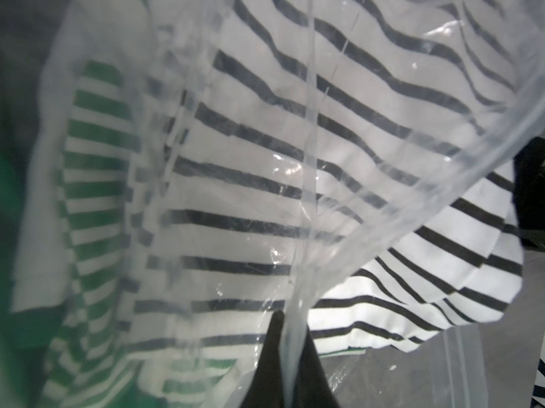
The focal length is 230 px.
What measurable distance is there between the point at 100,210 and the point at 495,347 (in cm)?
46.9

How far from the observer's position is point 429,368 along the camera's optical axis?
0.774 feet

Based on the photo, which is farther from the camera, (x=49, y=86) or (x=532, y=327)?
(x=532, y=327)

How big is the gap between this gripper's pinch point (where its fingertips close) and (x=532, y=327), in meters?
0.508

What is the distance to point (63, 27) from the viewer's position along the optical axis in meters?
0.101

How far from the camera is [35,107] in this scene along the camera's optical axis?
100 mm

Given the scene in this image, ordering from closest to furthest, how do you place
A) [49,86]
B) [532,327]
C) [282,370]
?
[282,370] → [49,86] → [532,327]

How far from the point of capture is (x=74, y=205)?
11.1cm

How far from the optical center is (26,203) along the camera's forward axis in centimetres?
10.1

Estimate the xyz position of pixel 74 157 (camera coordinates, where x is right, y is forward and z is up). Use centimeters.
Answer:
(-9.3, 10.9, 2.1)

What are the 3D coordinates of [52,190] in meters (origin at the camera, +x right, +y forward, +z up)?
(-0.100, 0.106, 0.006)

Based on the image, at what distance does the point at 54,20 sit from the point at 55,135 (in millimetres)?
46

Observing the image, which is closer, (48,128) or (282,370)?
(282,370)

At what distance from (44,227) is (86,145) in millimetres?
39

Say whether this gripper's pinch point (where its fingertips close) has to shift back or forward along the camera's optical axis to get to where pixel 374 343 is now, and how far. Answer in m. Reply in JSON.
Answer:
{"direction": "forward", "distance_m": 0.080}

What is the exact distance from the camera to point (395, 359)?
20.9 cm

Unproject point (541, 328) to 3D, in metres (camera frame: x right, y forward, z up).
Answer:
(0.456, 0.377, -0.198)

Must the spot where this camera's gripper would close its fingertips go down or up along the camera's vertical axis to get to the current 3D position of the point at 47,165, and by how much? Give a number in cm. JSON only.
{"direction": "up", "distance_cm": 6.5}

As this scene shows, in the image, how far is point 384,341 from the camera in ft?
0.581

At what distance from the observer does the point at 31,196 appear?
0.102 metres

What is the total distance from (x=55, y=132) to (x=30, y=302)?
71mm

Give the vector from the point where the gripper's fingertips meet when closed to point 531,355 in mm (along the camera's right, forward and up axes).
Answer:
(427, 275, -187)

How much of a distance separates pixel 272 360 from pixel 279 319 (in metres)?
0.018

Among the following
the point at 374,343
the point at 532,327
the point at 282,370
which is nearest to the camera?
the point at 282,370

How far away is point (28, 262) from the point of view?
103mm

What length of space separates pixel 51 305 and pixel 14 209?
4.3cm

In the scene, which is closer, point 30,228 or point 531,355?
point 30,228
